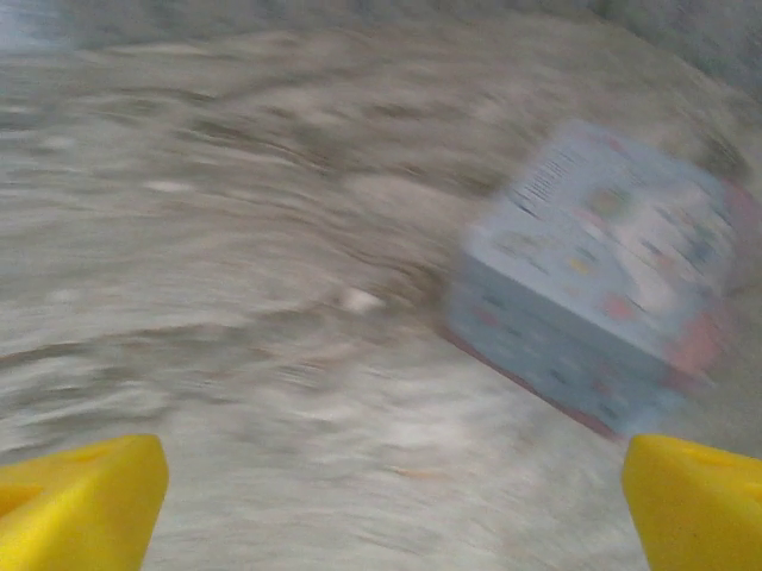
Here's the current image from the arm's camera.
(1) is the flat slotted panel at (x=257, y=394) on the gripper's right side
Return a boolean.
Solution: I can't answer that: there isn't a flat slotted panel in the photo.
